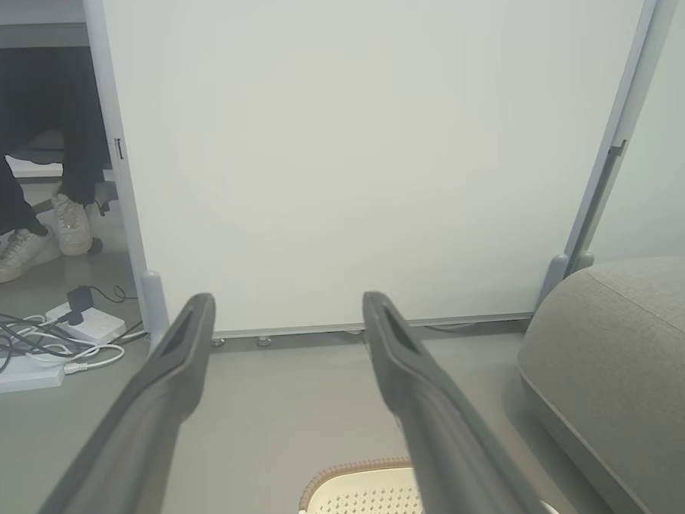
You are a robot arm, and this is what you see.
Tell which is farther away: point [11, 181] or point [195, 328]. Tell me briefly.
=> That would be point [11, 181].
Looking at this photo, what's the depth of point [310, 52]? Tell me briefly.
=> Around 646 millimetres.
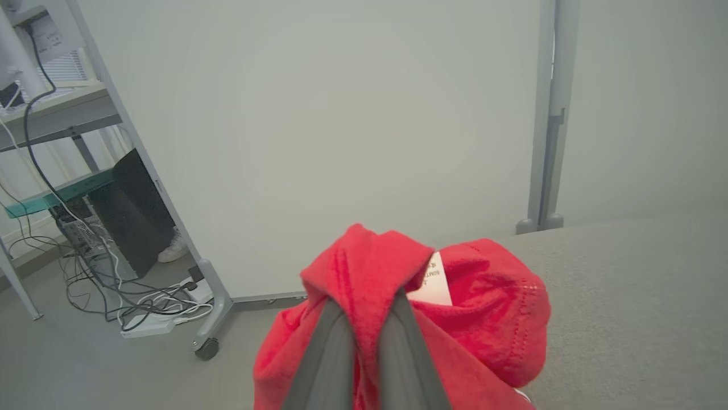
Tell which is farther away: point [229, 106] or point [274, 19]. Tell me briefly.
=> That would be point [229, 106].
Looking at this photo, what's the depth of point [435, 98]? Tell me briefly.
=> Around 625 millimetres.
